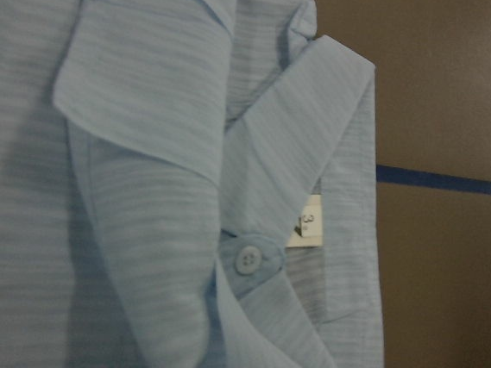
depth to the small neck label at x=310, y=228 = 0.20 m
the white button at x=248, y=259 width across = 0.01 m
